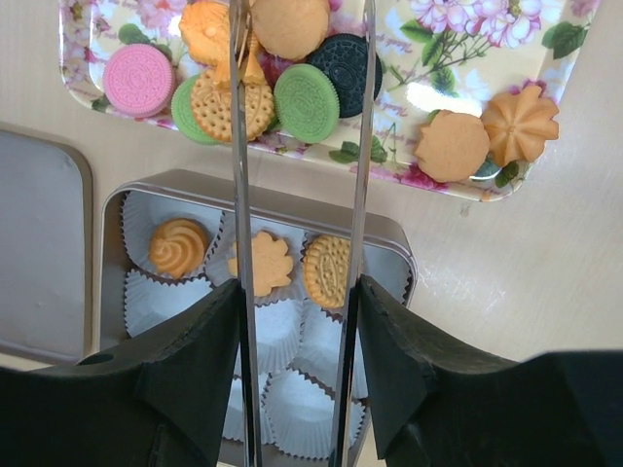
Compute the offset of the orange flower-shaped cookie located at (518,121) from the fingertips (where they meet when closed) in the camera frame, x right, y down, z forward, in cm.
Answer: (11.9, -8.3, 6.1)
